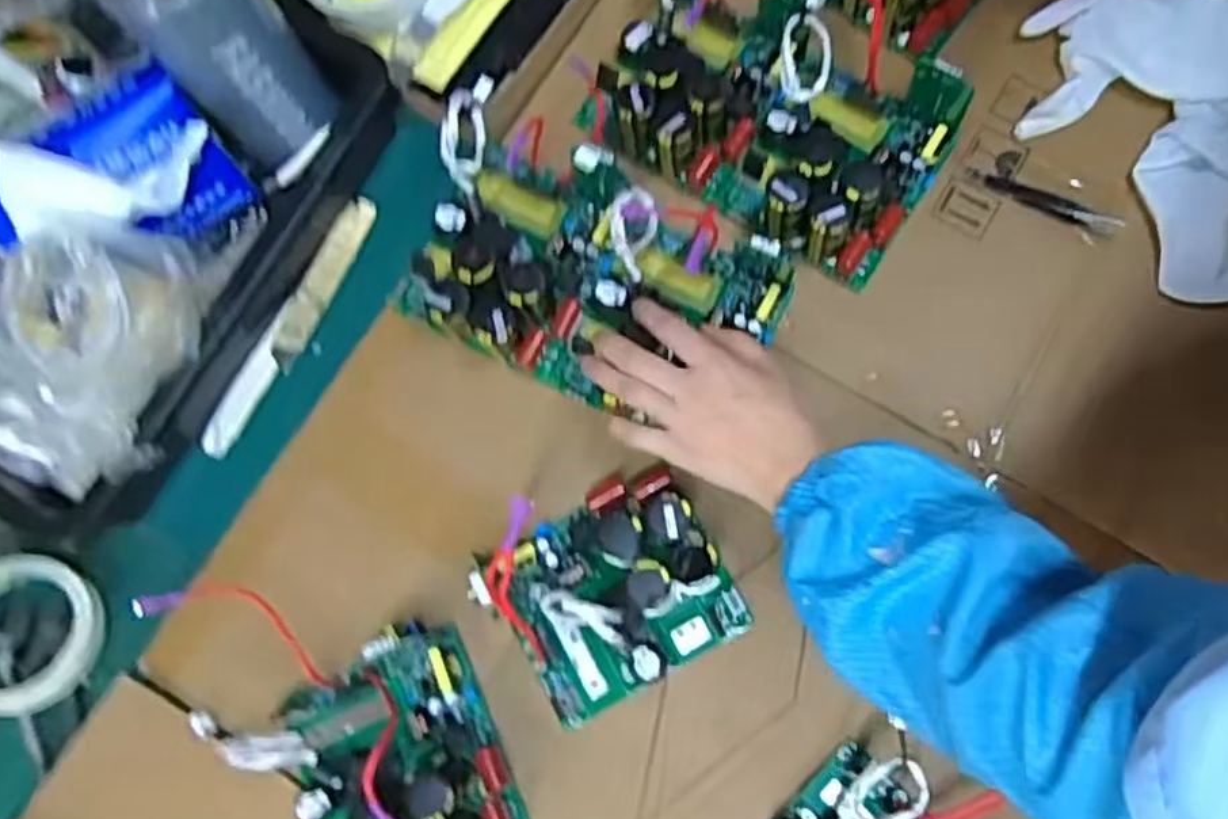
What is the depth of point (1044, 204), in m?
0.614
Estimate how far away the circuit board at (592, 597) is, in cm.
55.2
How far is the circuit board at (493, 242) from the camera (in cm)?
59.2
